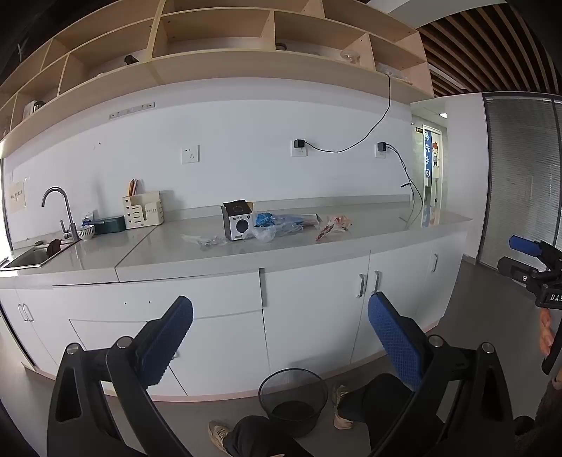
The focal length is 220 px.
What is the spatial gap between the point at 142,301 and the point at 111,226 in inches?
23.90

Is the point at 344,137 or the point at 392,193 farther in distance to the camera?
the point at 392,193

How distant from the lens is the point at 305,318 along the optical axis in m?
0.756

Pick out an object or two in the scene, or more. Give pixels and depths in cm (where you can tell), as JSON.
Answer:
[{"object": "long pale grey countertop", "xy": [246, 253], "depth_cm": 60.3}, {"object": "black wire-mesh wastebasket", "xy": [293, 397]}, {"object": "small black-and-white cardboard box", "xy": [237, 220], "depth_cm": 69.4}]

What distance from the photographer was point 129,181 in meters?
0.961

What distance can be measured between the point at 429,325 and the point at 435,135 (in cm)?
520.1

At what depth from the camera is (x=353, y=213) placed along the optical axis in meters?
1.069

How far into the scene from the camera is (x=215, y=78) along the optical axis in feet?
3.041

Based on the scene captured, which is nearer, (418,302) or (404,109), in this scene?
(418,302)

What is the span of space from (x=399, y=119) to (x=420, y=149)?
12.700ft

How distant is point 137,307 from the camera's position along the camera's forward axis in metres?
0.571

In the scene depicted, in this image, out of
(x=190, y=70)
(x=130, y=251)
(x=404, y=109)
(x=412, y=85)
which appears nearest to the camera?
(x=130, y=251)

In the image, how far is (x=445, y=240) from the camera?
0.900m

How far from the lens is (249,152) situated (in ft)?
3.612

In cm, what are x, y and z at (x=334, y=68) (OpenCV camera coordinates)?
(27.2, -84.9, 85.0)

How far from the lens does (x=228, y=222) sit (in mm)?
693

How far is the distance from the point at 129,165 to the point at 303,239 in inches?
39.88

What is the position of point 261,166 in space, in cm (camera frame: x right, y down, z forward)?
(-11.0, -36.8, 113.9)
